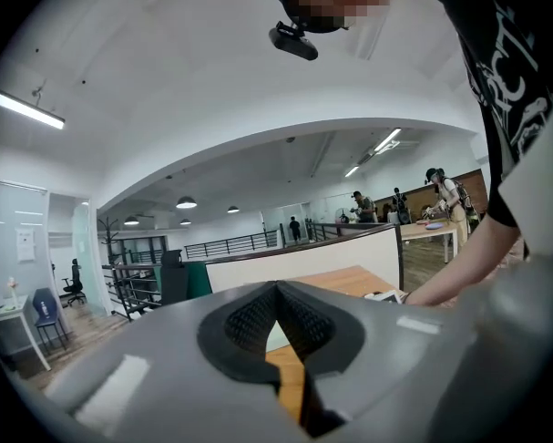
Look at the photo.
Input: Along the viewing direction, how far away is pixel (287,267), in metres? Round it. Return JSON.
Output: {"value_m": 1.11}
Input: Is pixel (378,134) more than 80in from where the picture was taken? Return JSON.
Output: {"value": true}
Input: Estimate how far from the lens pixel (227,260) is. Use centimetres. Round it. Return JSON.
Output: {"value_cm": 118}
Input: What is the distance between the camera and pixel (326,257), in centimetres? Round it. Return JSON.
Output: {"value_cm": 108}
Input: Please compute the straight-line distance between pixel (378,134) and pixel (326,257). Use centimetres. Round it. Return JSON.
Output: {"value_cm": 407}
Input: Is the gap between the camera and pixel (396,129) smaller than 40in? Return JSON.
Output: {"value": false}
